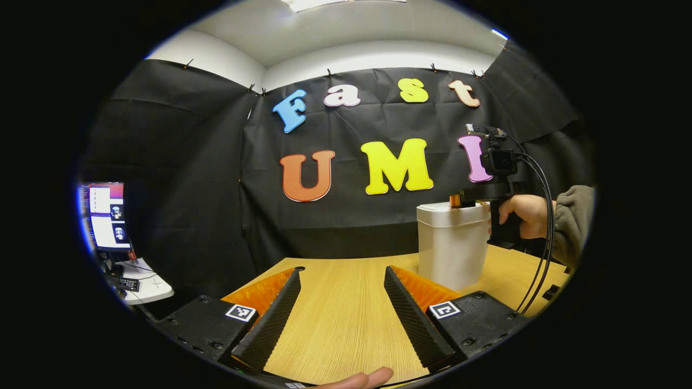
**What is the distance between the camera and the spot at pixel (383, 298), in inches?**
15.1

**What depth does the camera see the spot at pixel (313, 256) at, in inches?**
31.8

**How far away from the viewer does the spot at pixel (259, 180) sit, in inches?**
32.9

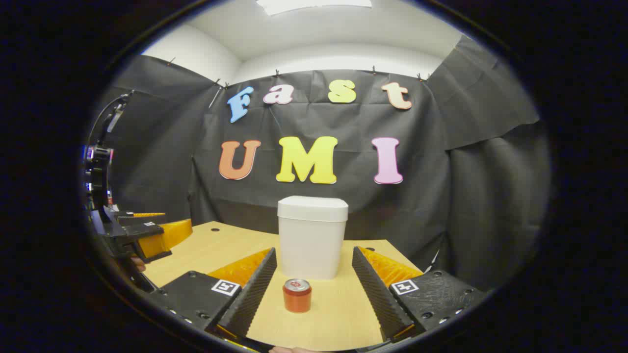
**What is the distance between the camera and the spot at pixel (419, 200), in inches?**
30.1

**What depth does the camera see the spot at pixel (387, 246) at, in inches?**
27.3

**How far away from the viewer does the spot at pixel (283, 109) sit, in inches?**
37.2

